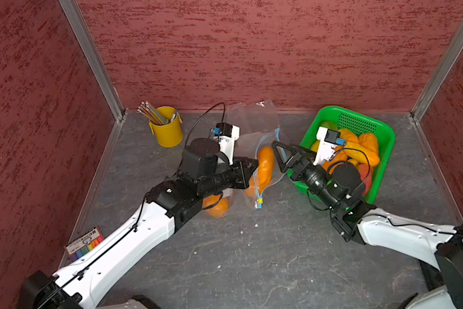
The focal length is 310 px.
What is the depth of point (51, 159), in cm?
86.0
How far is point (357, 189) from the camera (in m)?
0.62
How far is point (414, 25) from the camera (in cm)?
97.6
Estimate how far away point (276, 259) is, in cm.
87.5
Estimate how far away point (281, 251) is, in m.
0.89
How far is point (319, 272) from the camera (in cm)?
85.3
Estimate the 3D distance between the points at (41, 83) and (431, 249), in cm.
95.7
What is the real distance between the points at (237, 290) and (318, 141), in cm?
44.9
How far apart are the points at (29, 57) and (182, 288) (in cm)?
70.3
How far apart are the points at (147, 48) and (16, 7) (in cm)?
36.9
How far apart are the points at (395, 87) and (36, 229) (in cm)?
122.5
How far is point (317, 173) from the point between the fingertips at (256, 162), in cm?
14.9
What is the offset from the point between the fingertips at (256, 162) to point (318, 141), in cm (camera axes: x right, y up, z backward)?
14.3, 5.1, 4.3
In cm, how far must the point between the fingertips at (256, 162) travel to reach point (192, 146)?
22.4
